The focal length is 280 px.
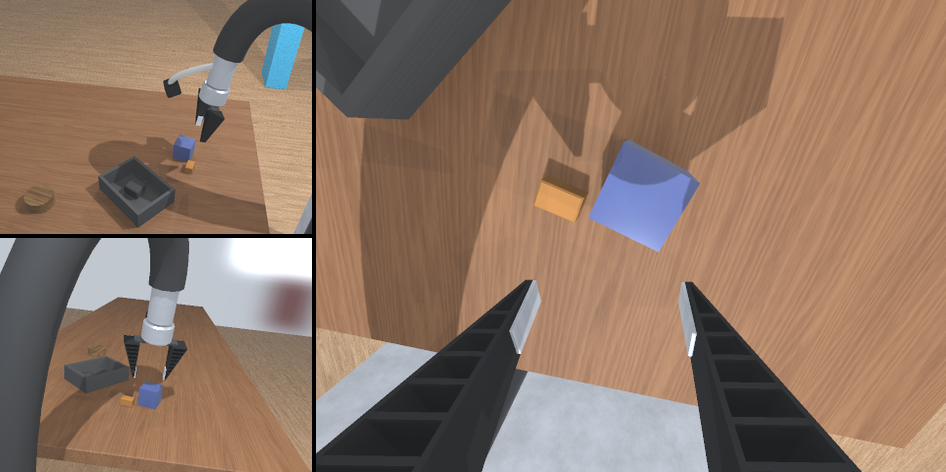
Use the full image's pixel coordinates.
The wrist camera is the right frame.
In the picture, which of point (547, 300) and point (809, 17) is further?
point (547, 300)

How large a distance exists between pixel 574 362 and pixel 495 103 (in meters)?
0.213

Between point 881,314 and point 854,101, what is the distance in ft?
0.529

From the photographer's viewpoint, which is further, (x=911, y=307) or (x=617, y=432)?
(x=617, y=432)

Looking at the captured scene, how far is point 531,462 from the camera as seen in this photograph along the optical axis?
46.2 cm

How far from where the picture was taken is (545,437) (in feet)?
1.642

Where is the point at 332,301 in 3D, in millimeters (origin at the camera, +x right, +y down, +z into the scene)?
(-254, 56, 237)

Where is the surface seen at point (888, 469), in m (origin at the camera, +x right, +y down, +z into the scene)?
(1.203, 1.092, 1.298)

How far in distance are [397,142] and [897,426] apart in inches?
18.71

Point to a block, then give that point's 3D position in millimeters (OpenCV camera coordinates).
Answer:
(560,197), at (-44, -24, 176)

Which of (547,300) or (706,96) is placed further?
(547,300)

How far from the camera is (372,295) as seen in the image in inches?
9.16

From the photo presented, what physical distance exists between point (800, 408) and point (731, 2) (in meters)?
0.188

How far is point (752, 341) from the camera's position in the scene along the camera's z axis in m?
0.231

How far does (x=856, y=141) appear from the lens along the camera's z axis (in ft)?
0.564

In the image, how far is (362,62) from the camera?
6.51 inches

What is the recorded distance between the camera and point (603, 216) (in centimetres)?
15.1

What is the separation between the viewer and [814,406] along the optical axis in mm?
253
